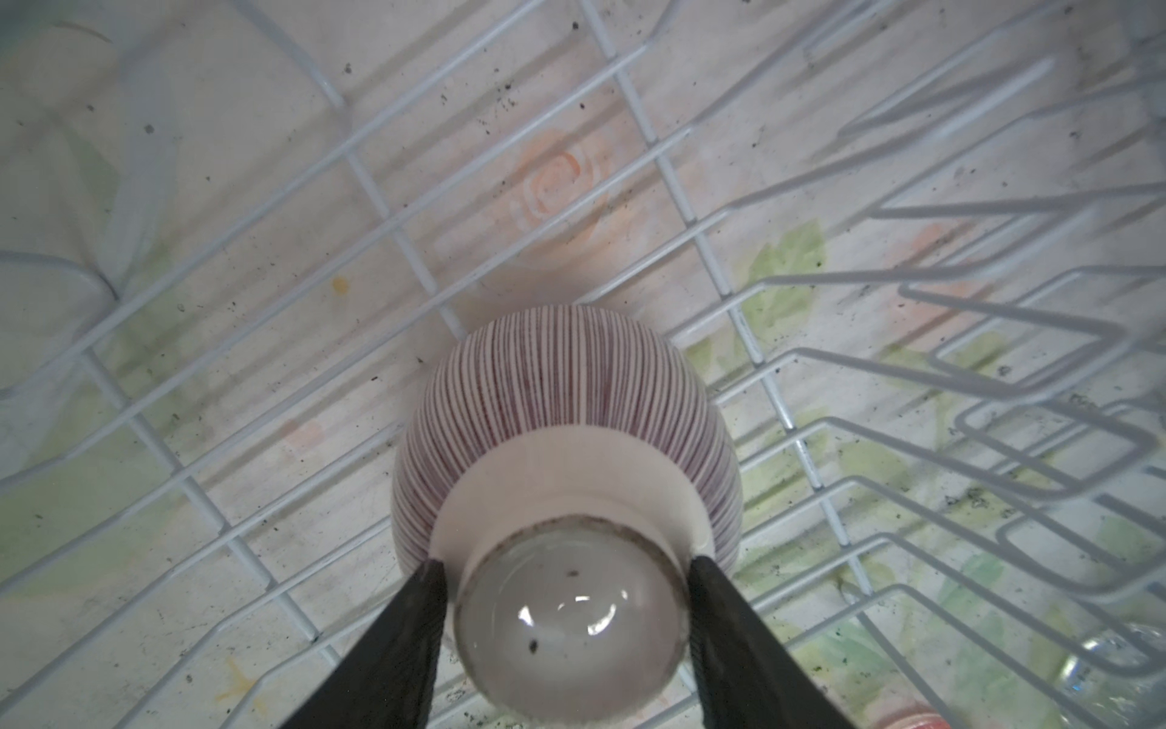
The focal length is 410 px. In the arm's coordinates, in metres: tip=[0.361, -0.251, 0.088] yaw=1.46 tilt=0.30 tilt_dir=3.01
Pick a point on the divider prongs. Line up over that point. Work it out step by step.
Divider prongs: at (1010, 378)
Spot straight below the gripper: (565, 587)
Gap right in the image ≈ 0.185 m
Gap up in the image ≈ 0.027 m
Image right, in the arm's axes = (cos(yaw), sin(yaw)) = (cos(1.46), sin(1.46)) = (0.111, 0.994)
Image up, in the arm's axes = (-sin(yaw), cos(yaw)) = (-0.994, 0.111)
Move = gap right × image right + gap up × image up = 0.185 × (0.111, 0.994) + 0.027 × (-0.994, 0.111) = (-0.006, 0.187) m
Target = tip + move = (0.361, -0.251) + (-0.006, 0.187) = (0.355, -0.064) m
Length of the move = √((-0.006)² + 0.187²) = 0.187 m
Lined up before moving (within 0.02 m)? 0.187 ≥ 0.02, so no
